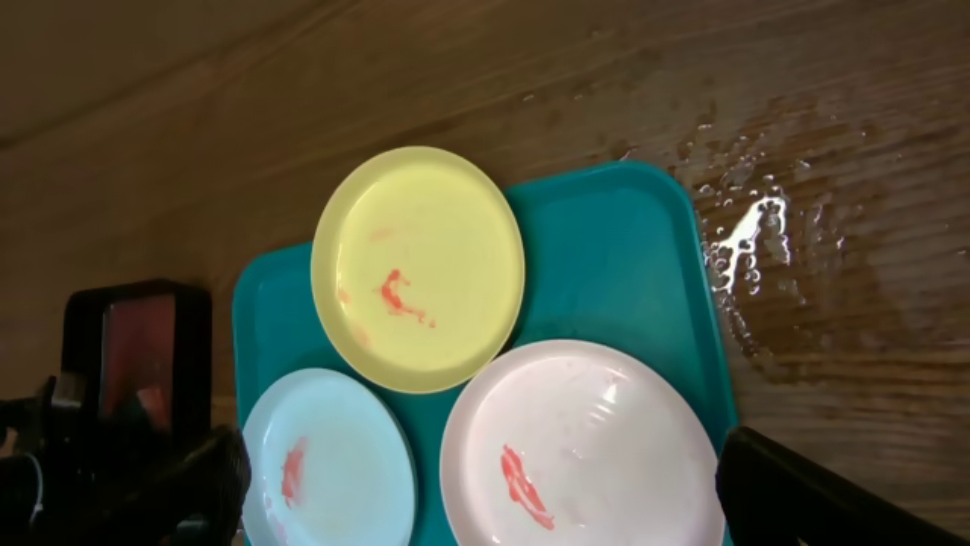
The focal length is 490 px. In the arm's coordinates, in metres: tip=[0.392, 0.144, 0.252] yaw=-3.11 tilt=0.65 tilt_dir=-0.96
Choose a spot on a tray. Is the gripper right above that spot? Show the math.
Tray: at (617, 290)
Where the gripper would land: (627, 363)
Gap right in the picture ≈ -0.007 m
Gap up in the picture ≈ 0.048 m
Picture right, in the arm's axes = (cos(yaw), sin(yaw)) = (cos(-3.11), sin(-3.11)) = (-1.000, -0.032)
Picture up, in the arm's axes = (-sin(yaw), cos(yaw)) = (0.032, -1.000)
Move = gap right × picture right + gap up × picture up = -0.007 × (-1.000, -0.032) + 0.048 × (0.032, -1.000) = (0.009, -0.048) m
Goal = tip + move = (0.392, 0.144) + (0.009, -0.048) = (0.401, 0.096) m
Length of the move = √(0.009² + (-0.048)²) = 0.049 m
Lined up (within 0.02 m)? 0.049 ≥ 0.02, so no
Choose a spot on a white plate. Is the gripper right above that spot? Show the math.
White plate: at (567, 410)
Where the gripper would land: (627, 363)
Gap right in the picture ≈ -0.041 m
Gap up in the picture ≈ -0.034 m
Picture right, in the arm's axes = (cos(yaw), sin(yaw)) = (cos(-3.11), sin(-3.11)) = (-1.000, -0.032)
Picture up, in the arm's axes = (-sin(yaw), cos(yaw)) = (0.032, -1.000)
Move = gap right × picture right + gap up × picture up = -0.041 × (-1.000, -0.032) + (-0.034) × (0.032, -1.000) = (0.040, 0.035) m
Goal = tip + move = (0.392, 0.144) + (0.040, 0.035) = (0.432, 0.179) m
Length of the move = √(0.040² + 0.035²) = 0.053 m
Lined up (within 0.02 m)? 0.053 ≥ 0.02, so no
